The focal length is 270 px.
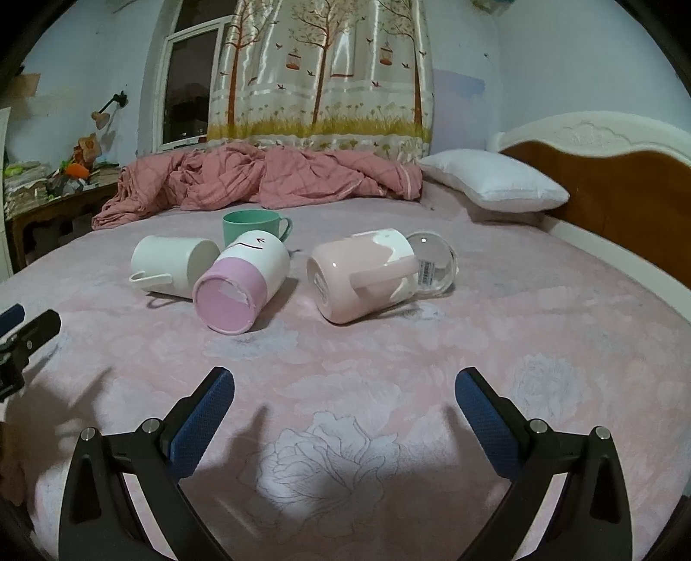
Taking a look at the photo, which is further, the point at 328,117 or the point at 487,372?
the point at 328,117

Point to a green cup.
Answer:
(253,225)

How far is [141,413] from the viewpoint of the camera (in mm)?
126

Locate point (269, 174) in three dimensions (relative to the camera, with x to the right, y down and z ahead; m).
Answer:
(-0.325, -0.500, 1.023)

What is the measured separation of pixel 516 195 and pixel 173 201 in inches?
55.29

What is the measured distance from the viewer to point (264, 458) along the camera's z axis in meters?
0.114

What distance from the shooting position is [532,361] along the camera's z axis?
0.603ft

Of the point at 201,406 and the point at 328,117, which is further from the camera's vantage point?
the point at 328,117

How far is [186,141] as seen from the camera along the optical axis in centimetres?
124.7

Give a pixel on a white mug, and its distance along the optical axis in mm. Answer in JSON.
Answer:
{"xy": [173, 266], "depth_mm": 258}

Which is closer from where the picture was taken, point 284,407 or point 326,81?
point 284,407

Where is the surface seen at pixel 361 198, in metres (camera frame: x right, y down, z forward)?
(0.067, -0.412, 1.116)

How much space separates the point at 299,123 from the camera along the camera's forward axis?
1171 mm

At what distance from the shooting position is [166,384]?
158mm

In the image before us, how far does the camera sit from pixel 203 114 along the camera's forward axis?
4.049 ft

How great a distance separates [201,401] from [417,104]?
4.744ft

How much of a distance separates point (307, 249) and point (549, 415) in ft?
1.474

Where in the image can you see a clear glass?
(436, 263)

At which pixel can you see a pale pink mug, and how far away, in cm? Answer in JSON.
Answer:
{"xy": [363, 276], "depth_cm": 23.4}

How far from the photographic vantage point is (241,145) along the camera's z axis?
1.062 m

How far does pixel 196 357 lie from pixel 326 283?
132 millimetres
